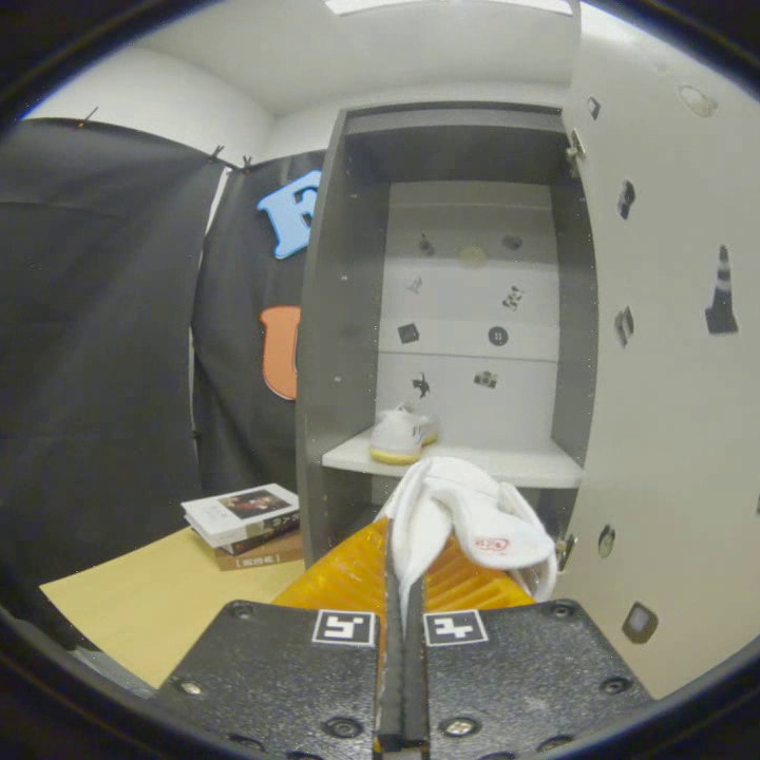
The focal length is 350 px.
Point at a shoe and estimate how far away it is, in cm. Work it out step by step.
Pixel: (403, 434)
Endpoints: (374, 426), (424, 445)
Size in pixels = sqrt((424 - 374)^2 + (445 - 426)^2) = 53 px
True size ≈ 6.6 cm
Depth = focal length * true size / size in pixels = 350 * 6.6 / 53 = 43.6 cm
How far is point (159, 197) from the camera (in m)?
0.74
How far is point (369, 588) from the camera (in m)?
0.09
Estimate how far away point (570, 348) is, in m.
0.52
